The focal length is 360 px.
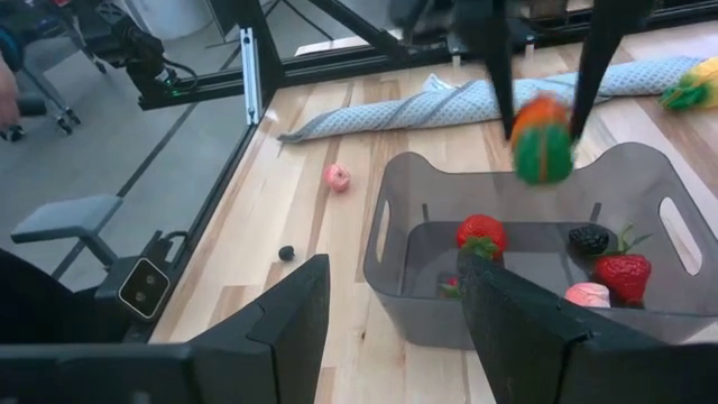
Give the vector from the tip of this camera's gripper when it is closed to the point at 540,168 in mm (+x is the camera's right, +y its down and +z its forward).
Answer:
(88, -38, 88)

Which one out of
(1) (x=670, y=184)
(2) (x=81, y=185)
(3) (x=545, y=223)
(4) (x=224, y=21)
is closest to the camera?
(1) (x=670, y=184)

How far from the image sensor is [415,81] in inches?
21.67

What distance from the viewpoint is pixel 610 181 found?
28.4cm

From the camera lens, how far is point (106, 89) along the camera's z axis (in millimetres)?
3416

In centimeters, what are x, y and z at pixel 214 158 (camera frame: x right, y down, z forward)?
(-86.4, -27.1, 216.2)

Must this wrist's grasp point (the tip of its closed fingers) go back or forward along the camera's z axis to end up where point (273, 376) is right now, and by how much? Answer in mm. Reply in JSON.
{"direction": "back", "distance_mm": 52}

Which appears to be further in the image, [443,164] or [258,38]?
[258,38]

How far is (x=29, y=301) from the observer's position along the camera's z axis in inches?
23.46

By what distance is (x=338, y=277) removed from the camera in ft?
1.08

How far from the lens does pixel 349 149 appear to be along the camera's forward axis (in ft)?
1.52

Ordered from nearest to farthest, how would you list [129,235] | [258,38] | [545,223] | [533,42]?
[545,223] → [533,42] → [258,38] → [129,235]

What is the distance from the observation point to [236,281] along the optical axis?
1.149ft

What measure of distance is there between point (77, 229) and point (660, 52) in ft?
3.23

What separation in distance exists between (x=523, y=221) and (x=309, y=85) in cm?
43.1

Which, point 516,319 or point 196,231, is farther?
point 196,231

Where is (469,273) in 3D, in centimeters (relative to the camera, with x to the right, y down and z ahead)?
(2.9, 1.8, 9.6)

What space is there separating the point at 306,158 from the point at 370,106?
0.353 feet

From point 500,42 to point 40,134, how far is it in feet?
12.82

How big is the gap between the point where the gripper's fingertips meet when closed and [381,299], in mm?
115

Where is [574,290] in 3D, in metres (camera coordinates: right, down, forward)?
(0.148, 0.059, 0.249)

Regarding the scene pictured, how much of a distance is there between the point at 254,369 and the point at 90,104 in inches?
160.17

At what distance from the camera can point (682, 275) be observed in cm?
22.4

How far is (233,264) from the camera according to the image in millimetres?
366

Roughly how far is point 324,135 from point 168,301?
267mm

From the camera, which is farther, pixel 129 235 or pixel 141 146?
pixel 141 146

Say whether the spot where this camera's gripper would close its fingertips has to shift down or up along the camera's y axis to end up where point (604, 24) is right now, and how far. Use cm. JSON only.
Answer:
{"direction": "up", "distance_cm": 11.0}
